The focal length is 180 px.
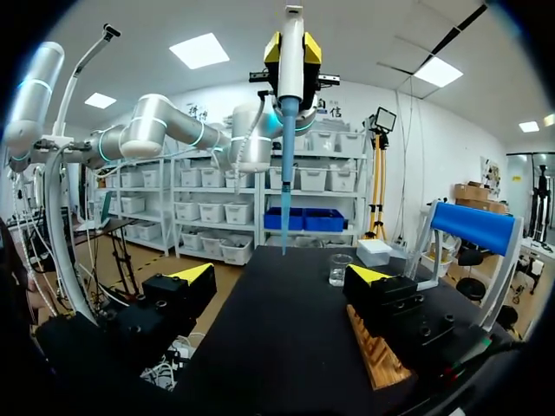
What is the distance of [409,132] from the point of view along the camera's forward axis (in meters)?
2.185

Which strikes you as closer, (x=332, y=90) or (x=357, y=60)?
(x=357, y=60)

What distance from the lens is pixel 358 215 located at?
2.281m

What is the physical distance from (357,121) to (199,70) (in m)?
2.389

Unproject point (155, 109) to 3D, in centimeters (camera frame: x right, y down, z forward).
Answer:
(-35.0, -25.9, 37.1)

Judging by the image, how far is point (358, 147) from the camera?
1794 millimetres

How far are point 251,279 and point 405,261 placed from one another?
59.9 centimetres

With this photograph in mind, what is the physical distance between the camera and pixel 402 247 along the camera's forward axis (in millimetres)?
650

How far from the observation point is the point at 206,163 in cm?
245.2

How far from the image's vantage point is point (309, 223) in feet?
6.121

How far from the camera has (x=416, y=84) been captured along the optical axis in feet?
5.694

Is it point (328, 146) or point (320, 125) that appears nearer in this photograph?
point (328, 146)

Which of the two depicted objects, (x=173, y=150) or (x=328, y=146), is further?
(x=173, y=150)

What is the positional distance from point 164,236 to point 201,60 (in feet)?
7.863

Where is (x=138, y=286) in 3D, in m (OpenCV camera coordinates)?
(-1.475, 0.864, 1.306)

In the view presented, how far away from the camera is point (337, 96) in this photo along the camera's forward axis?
88.21 inches

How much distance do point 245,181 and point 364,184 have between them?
4.840 feet
